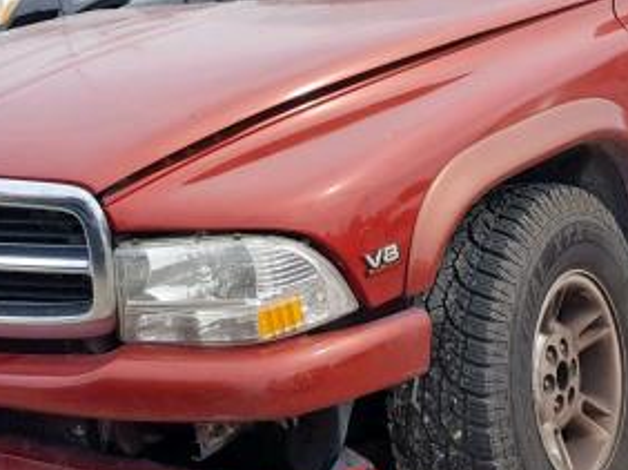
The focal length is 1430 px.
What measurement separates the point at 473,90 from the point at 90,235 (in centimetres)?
88

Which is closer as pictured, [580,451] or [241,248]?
[241,248]

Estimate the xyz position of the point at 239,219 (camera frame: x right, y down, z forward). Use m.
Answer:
(-0.14, -0.03, 2.64)

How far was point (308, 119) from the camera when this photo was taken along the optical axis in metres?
2.82

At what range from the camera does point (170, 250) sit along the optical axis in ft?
8.73

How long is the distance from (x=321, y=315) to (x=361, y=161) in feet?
1.00

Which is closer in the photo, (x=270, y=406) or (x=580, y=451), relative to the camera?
(x=270, y=406)

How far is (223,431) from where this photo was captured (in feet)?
9.73

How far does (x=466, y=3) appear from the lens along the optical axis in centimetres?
329

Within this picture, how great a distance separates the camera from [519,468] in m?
2.94

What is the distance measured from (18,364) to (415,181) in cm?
85

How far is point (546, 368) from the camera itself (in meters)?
3.12

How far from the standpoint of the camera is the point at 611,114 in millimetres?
3264

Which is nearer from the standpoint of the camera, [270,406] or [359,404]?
[270,406]

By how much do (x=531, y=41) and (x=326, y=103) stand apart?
0.59 m

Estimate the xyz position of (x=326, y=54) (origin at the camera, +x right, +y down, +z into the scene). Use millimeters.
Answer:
(26, -380, 3004)

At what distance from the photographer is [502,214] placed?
305 cm

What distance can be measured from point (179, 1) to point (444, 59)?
116 centimetres

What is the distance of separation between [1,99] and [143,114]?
15.5 inches

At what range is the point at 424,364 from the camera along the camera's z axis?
279cm

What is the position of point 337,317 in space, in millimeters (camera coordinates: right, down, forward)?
(45, 155, 2720)
